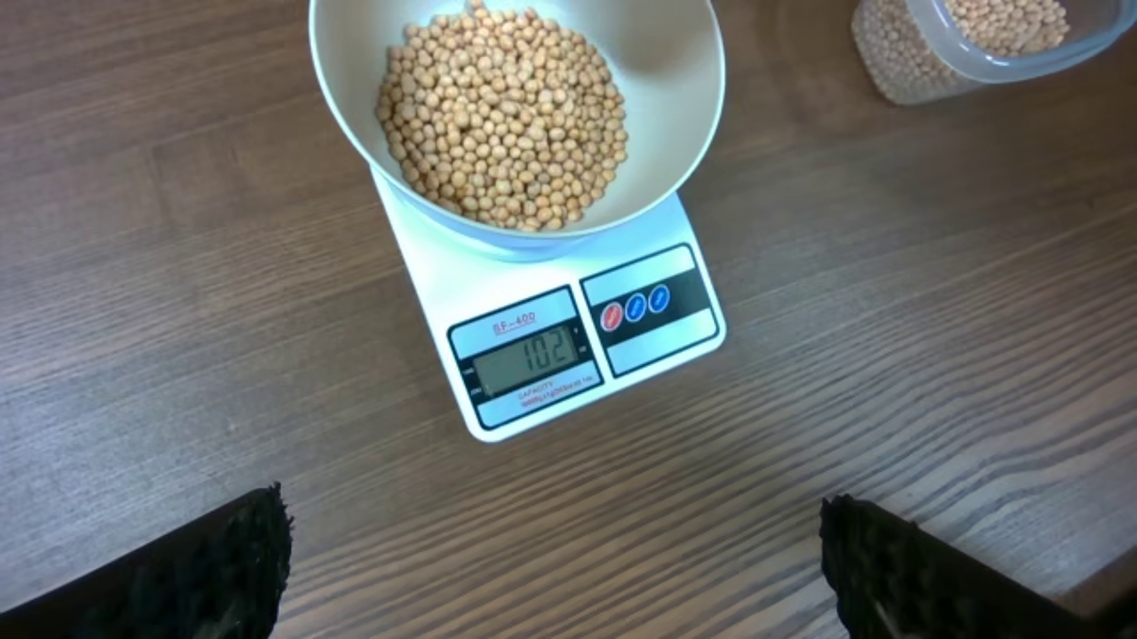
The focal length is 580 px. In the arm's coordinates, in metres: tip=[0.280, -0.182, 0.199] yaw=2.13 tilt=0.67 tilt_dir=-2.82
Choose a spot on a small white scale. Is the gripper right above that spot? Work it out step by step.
Small white scale: pixel (562, 327)
Spot straight below the gripper: (491, 462)
Error right in the picture ≈ 0.032 m
Error up in the picture ≈ 0.070 m
Picture right, in the arm's axes = (cos(yaw), sin(yaw)) = (cos(2.13), sin(2.13)) = (-0.531, 0.848)
Picture up, in the arm's axes = (-sin(yaw), cos(yaw)) = (-0.848, -0.531)
Move = error right × picture right + error up × picture up = 0.032 × (-0.531, 0.848) + 0.070 × (-0.848, -0.531) = (-0.076, -0.010) m
Goal = tip + move = (0.280, -0.182) + (-0.076, -0.010) = (0.204, -0.192) m
Distance to move = √((-0.076)² + (-0.010)²) = 0.077 m
Lined up (within 0.02 m)? 0.077 ≥ 0.02, so no
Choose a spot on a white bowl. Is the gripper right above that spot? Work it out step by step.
White bowl: pixel (658, 38)
Spot straight below the gripper: (491, 462)
Error right in the picture ≈ 0.067 m
Error up in the picture ≈ 0.203 m
Picture right, in the arm's axes = (cos(yaw), sin(yaw)) = (cos(2.13), sin(2.13)) = (-0.531, 0.848)
Picture up, in the arm's axes = (-sin(yaw), cos(yaw)) = (-0.848, -0.531)
Move = error right × picture right + error up × picture up = 0.067 × (-0.531, 0.848) + 0.203 × (-0.848, -0.531) = (-0.208, -0.051) m
Goal = tip + move = (0.280, -0.182) + (-0.208, -0.051) = (0.072, -0.233) m
Distance to move = √((-0.208)² + (-0.051)²) = 0.214 m
Lined up (within 0.02 m)? 0.214 ≥ 0.02, so no
